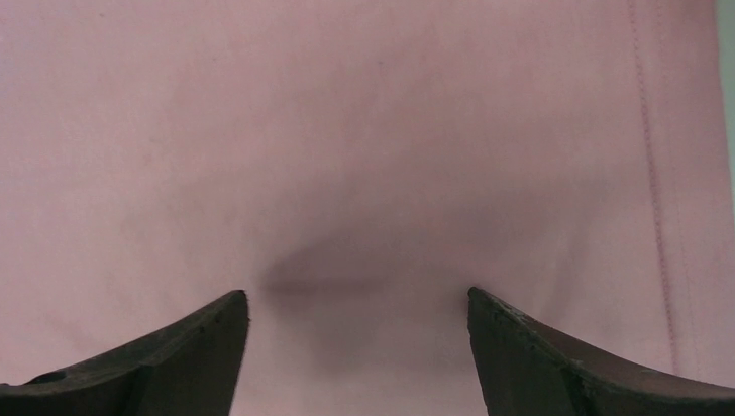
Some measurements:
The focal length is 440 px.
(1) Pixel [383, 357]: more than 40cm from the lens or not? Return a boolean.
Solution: false
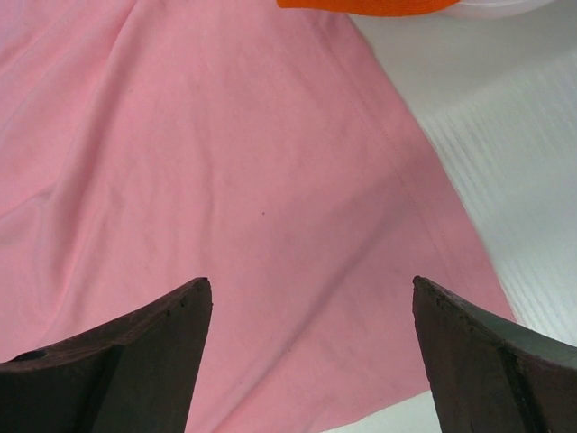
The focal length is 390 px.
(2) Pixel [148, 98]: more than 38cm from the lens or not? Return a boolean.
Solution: false
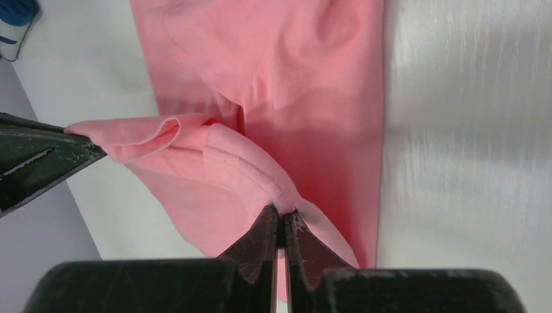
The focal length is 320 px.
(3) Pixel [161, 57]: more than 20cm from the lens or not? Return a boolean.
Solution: true
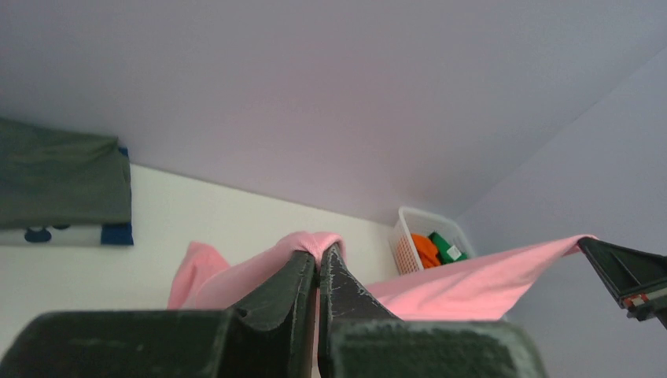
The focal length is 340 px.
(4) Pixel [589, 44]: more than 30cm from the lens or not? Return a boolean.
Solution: true
